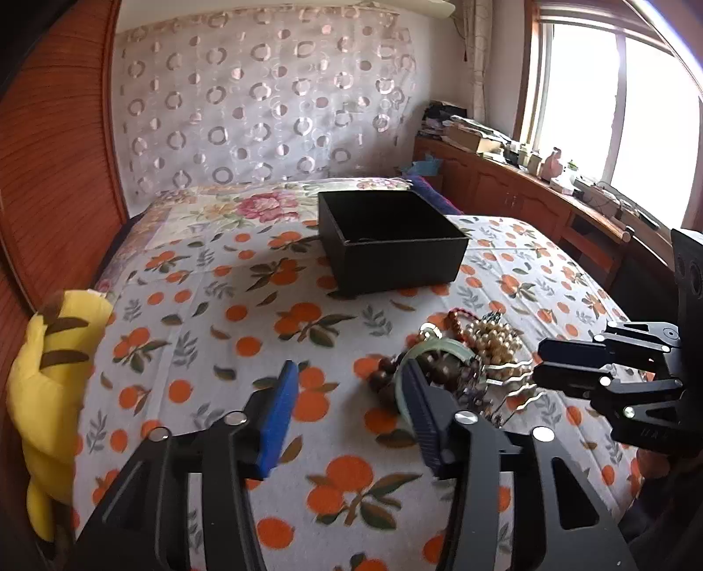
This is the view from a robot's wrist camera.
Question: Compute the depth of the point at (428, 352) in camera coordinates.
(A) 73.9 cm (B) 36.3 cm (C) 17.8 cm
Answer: (C)

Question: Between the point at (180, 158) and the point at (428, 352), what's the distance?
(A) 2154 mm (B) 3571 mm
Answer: (A)

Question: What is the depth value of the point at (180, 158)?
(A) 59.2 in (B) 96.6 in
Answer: (A)

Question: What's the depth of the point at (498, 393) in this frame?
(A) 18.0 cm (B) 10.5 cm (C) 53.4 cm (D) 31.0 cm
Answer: (A)

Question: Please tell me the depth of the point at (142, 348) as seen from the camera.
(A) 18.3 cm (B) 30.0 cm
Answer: (A)

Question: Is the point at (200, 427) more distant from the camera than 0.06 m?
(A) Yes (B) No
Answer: (A)

